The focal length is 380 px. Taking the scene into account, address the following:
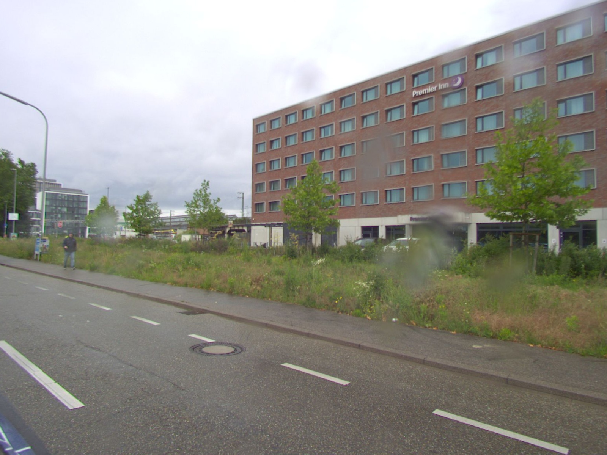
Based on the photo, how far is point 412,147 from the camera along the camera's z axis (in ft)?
134

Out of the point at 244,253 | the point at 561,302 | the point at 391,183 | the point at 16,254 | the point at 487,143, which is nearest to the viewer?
the point at 561,302

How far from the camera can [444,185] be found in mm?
38538

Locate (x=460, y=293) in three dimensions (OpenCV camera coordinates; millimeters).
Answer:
(3227, 1321, 7883)

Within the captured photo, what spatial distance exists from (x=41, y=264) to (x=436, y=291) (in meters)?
19.5

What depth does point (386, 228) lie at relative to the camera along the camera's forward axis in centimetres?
4290

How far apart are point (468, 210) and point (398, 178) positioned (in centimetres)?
826

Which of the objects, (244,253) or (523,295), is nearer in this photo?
(523,295)

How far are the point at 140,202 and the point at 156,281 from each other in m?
22.3

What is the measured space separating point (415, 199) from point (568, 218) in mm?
28149

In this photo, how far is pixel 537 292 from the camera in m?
7.46

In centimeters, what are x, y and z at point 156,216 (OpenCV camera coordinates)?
(-1330, -99, 3381)

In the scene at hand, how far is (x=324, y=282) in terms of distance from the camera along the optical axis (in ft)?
33.0

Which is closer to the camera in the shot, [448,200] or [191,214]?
[191,214]

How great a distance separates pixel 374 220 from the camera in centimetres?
4381

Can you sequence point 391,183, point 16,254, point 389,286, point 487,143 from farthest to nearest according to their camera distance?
1. point 391,183
2. point 487,143
3. point 16,254
4. point 389,286

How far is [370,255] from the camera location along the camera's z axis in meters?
18.0

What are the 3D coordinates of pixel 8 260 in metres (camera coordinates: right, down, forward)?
(-17.10, 1.85, 21.45)

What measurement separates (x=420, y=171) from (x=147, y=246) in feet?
91.1

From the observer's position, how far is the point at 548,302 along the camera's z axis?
24.1 ft

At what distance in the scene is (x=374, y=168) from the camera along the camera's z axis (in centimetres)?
4404

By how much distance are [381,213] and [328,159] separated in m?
10.5

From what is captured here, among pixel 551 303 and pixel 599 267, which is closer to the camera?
pixel 551 303
